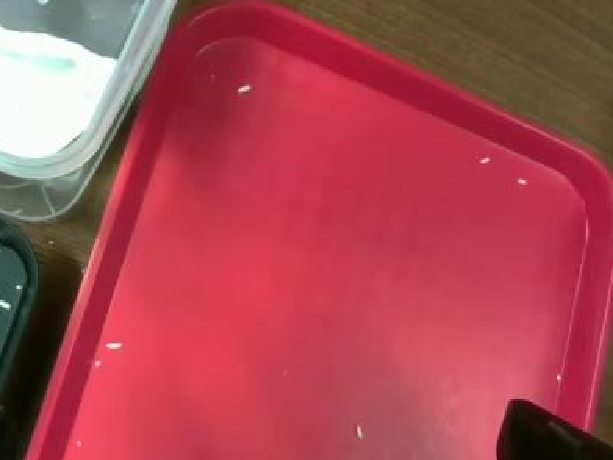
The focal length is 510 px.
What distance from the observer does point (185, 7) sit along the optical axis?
10.22 inches

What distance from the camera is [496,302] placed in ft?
1.033

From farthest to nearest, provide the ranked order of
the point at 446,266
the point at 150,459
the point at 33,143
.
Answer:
the point at 446,266
the point at 150,459
the point at 33,143

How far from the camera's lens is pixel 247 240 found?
0.852 feet

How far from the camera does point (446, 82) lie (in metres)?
0.299

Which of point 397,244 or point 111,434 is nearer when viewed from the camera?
point 111,434

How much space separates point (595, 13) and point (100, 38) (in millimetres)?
329

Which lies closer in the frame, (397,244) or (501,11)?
(397,244)

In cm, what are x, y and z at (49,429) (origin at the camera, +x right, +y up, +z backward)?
(-11.2, -8.7, -20.8)

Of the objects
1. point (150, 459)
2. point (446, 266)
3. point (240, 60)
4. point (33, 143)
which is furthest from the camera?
point (446, 266)

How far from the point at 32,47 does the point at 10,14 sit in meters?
0.031

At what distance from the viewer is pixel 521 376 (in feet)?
1.039

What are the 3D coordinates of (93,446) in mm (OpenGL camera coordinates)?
(-99, -100, -223)

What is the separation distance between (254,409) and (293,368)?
0.029 metres

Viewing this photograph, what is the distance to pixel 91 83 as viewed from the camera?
213 mm

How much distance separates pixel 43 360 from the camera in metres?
0.220

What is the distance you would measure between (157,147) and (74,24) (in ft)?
0.225

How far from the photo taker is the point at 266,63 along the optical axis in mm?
273

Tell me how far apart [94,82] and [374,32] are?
0.542ft

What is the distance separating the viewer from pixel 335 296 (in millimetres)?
275

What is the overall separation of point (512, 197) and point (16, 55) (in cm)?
28.2

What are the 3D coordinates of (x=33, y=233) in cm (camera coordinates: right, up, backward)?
(-12.7, -0.2, -22.4)
